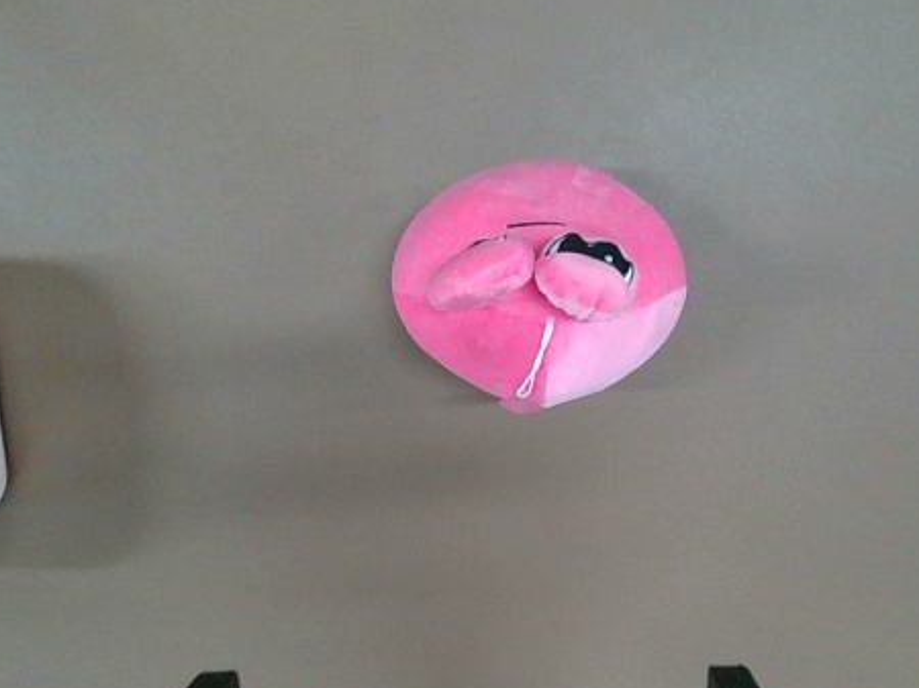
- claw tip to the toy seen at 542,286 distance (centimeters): 28.7
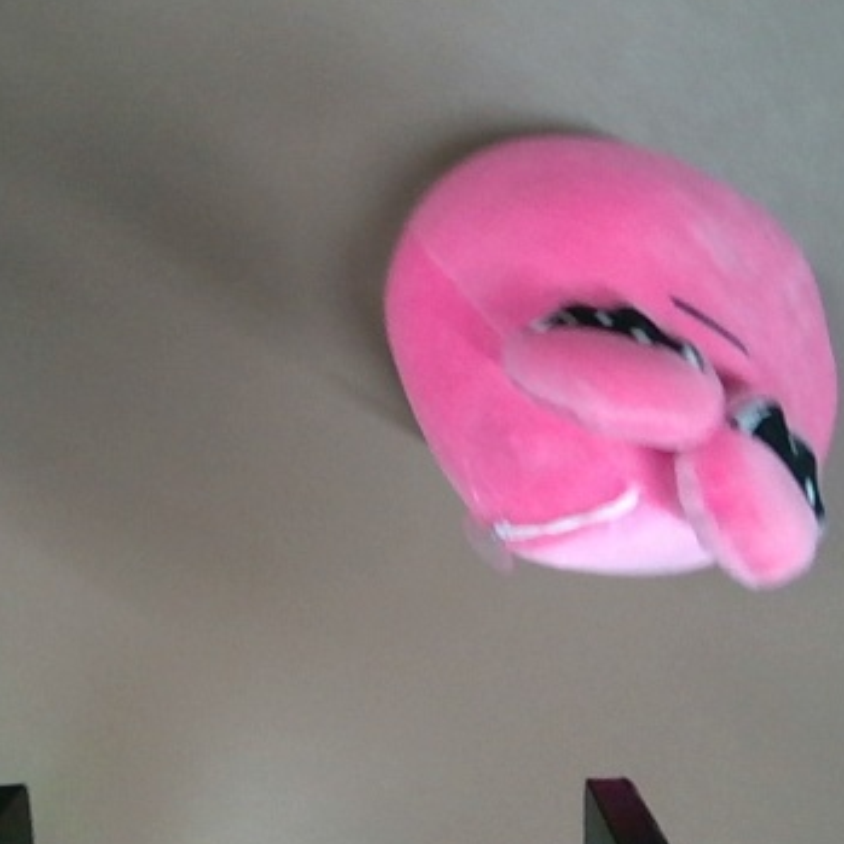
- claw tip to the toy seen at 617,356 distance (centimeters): 15.1
